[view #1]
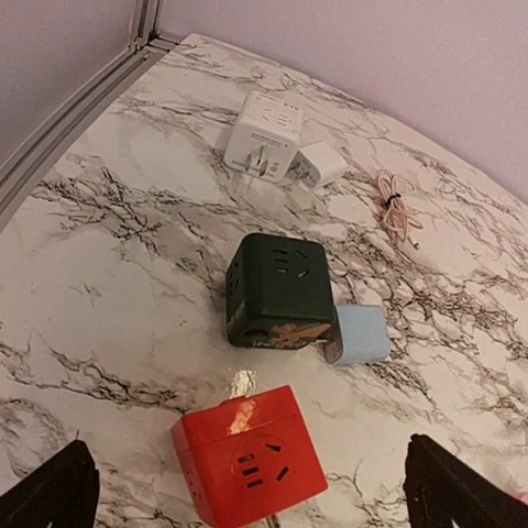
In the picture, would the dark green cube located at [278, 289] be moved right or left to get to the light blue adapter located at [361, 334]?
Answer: right
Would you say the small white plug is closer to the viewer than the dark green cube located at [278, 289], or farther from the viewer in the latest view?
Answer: farther
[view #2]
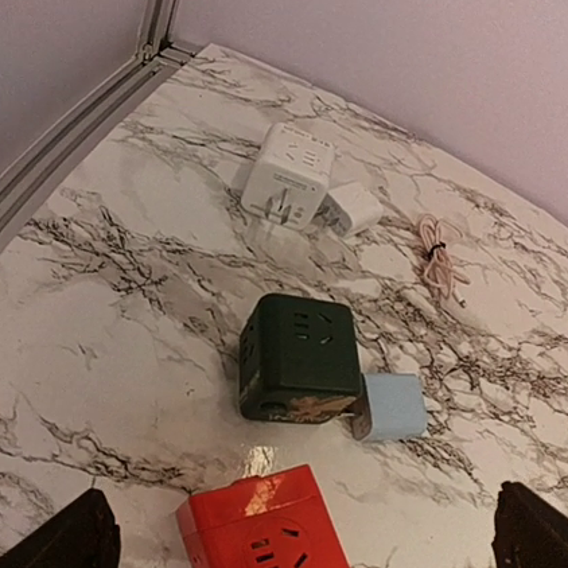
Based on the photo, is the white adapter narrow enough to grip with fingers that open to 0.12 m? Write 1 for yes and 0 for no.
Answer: 1
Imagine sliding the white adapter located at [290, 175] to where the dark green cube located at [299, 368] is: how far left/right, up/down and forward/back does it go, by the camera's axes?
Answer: right 0.007 m / down 0.120 m / back 0.093 m
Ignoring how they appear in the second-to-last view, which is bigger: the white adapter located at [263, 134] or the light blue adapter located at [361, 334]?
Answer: the white adapter
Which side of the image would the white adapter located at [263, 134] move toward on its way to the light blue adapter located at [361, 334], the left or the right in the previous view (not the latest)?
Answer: right
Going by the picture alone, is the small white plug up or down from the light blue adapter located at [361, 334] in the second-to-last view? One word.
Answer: up
